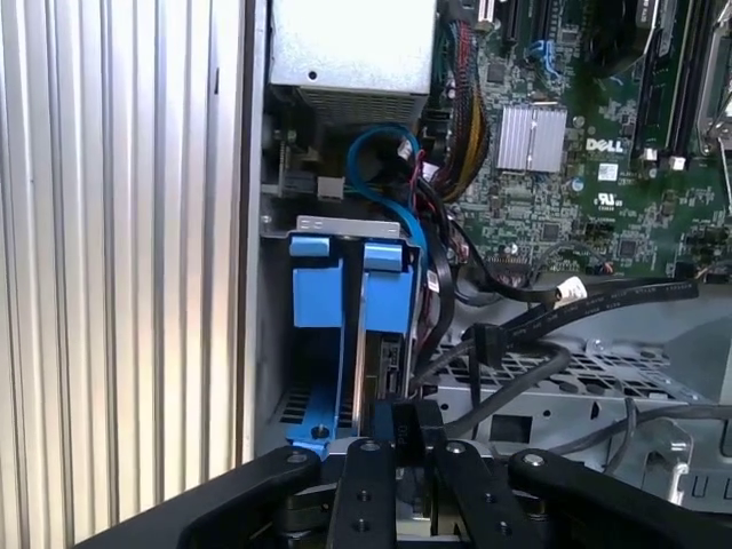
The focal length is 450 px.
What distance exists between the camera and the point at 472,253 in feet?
1.06

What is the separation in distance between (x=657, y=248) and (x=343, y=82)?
0.27 m

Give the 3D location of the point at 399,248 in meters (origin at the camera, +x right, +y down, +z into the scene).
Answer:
(0.014, -0.013, 0.195)

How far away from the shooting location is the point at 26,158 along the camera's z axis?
13.30 inches

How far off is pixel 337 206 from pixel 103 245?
0.21 meters

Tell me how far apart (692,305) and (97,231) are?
463 millimetres

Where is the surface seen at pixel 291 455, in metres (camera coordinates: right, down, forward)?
(-0.018, 0.043, 0.110)

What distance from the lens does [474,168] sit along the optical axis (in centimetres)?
25.3

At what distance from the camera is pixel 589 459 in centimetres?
26.2

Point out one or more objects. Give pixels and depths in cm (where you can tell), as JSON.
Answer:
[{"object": "disk", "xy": [384, 262], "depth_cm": 19.0}, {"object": "blue cable", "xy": [353, 161]}, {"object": "black wire", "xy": [503, 390]}]

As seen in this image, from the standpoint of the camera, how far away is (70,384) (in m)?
0.36

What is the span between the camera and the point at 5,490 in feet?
1.25

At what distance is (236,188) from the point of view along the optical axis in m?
0.34

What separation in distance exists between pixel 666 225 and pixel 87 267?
1.432 ft

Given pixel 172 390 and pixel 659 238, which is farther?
pixel 172 390

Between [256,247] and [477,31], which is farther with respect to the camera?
[477,31]

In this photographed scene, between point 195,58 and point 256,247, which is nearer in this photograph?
point 256,247

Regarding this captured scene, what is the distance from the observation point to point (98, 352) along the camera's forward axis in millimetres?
361
